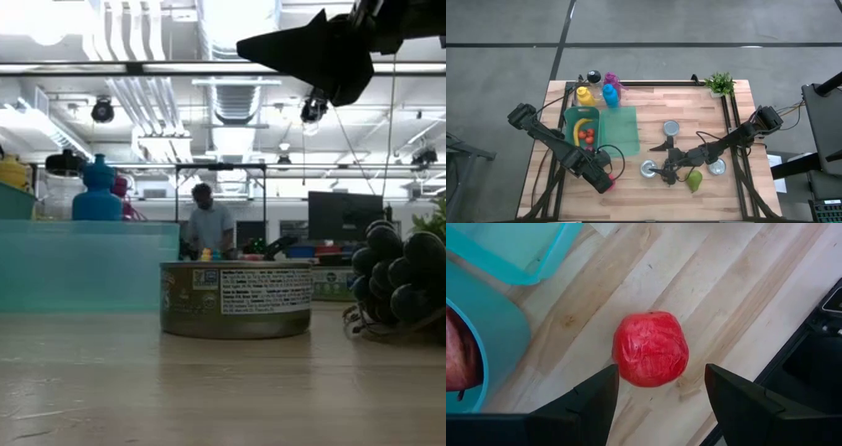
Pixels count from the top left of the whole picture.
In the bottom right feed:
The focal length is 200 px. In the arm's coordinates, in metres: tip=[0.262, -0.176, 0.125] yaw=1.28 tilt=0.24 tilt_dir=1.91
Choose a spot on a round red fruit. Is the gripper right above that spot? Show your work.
Round red fruit: at (650, 349)
Going straight down, the gripper lands at: (642, 342)
Offset right in the picture ~ 0.007 m
Offset up in the picture ~ -0.005 m
Picture right, in the arm's axes = (cos(yaw), sin(yaw)) = (cos(1.28), sin(1.28)) = (0.287, 0.958)
Picture up, in the arm's axes = (-sin(yaw), cos(yaw)) = (-0.958, 0.287)
Move = offset right * picture right + offset up * picture up = 0.007 * (0.287, 0.958) + (-0.005) * (-0.958, 0.287) = (0.007, 0.005) m
Target = tip + move = (0.262, -0.176) + (0.007, 0.005) = (0.269, -0.171) m
Distance to move = sqrt(0.007**2 + 0.005**2) = 0.009 m
Lined up (within 0.02 m)? 0.009 < 0.02, so yes
